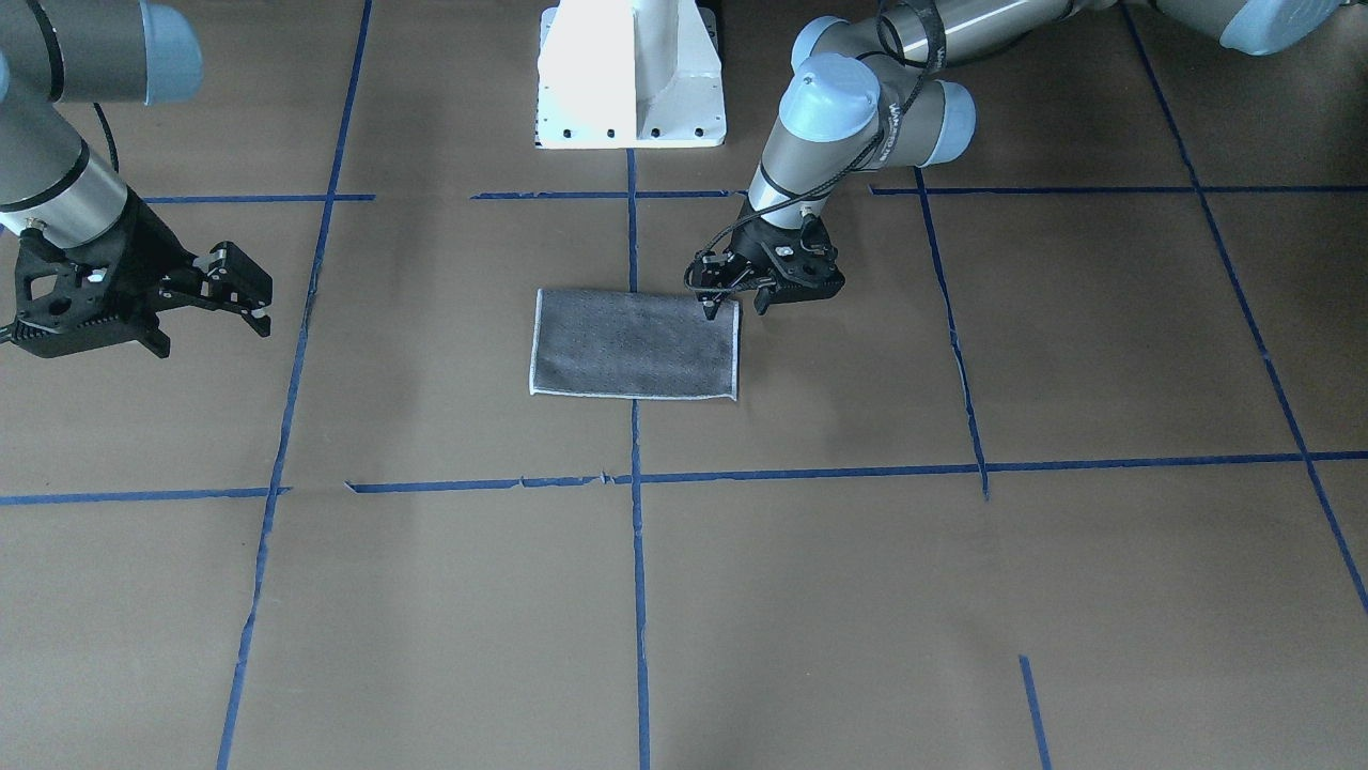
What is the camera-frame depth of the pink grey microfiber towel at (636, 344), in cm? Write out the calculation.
Edge pixels: (533, 341), (739, 348)
Actual span ~ 24.9 cm
Span in the image = sqrt((739 - 533)**2 + (348 - 341)**2) = 206 px
Focal length ~ 740 px
Depth = focal length * actual span / span in the image = 740 * 24.9 / 206 = 89.4 cm
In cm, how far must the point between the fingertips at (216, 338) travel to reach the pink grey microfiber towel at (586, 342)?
37.9
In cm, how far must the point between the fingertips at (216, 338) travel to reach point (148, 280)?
12.0
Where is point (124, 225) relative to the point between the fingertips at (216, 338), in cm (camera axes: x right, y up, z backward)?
2.6, 7.1, 14.4
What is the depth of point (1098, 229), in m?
1.011
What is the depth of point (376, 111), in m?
1.028
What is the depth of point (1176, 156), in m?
1.069
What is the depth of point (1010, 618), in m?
0.786
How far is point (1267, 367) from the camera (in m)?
0.930
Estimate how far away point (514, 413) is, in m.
0.859
